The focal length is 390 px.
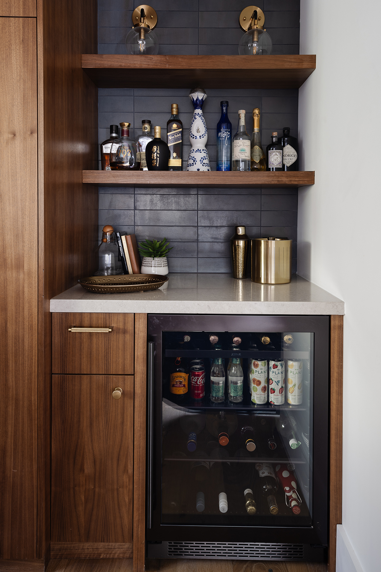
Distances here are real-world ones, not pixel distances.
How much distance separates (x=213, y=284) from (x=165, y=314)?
43cm

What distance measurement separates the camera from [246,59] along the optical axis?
65.7 inches

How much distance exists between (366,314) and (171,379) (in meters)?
0.69

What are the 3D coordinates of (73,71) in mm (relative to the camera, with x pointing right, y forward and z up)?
(-467, 1562, 856)

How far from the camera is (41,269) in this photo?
4.21 feet

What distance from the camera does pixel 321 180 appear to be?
1.60 meters

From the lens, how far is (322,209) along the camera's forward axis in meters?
1.60

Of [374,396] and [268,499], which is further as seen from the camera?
[268,499]

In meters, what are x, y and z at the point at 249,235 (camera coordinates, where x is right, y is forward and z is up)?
(0.31, 2.04, 0.26)

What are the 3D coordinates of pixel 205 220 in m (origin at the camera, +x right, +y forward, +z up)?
(0.08, 2.03, 0.34)

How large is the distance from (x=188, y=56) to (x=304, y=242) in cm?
97

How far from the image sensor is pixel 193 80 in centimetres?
183

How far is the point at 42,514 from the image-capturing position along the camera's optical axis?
1.33 meters

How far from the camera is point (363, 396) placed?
1.17 metres

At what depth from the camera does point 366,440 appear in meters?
1.14

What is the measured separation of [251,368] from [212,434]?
0.29 m

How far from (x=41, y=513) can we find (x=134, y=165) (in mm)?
1416

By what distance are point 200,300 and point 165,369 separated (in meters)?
0.28

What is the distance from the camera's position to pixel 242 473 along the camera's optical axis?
1467 mm
